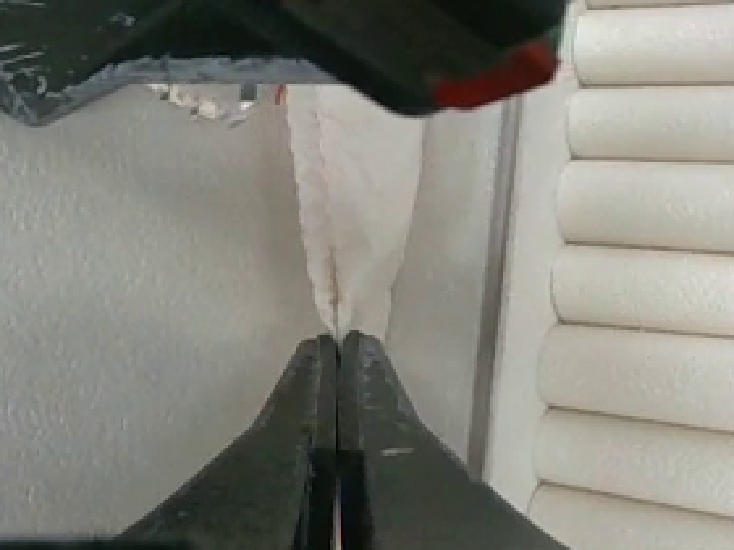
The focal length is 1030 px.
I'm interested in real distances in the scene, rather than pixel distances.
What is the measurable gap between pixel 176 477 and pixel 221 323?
0.023 metres

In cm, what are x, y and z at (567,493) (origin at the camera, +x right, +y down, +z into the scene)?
(3.4, 3.7, 17.4)

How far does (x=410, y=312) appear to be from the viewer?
173 mm

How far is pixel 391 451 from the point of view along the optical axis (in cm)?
10.0

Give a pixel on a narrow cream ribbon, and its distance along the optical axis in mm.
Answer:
(352, 192), 157 mm

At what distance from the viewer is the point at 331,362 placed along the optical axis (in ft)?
0.433

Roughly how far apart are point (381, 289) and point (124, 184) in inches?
1.73

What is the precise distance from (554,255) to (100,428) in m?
0.080

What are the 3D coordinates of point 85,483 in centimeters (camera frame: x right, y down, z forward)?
(-3.8, 2.8, 13.9)

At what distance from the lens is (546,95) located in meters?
0.174

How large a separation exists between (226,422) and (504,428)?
0.157 feet

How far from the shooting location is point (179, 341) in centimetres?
14.9

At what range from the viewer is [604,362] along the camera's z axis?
0.170 meters

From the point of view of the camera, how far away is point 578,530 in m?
0.173

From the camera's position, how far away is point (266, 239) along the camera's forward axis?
15.8cm
